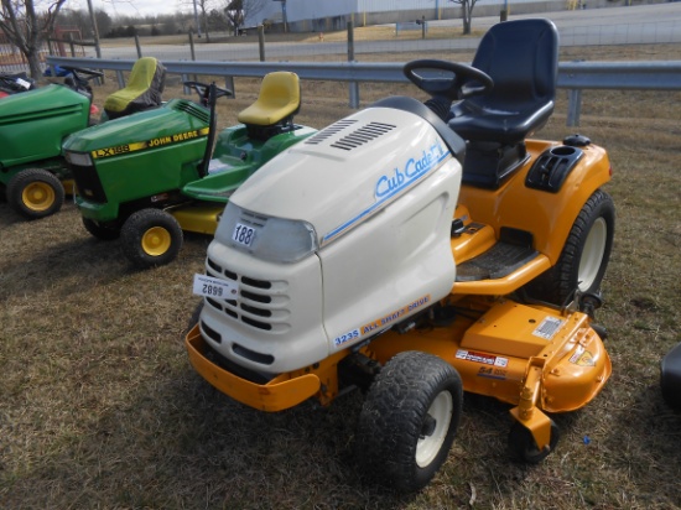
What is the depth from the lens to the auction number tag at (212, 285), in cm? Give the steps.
Edge pixels: (192, 283), (238, 290)
Actual size parallel to the image plane ~ 15.6 cm
Size in pixels = sqrt((238 - 192)**2 + (290 - 283)**2) = 47 px
Focal length ~ 610 px
Distance from the camera = focal length * actual size / size in pixels = 610 * 15.6 / 47 = 202.5 cm
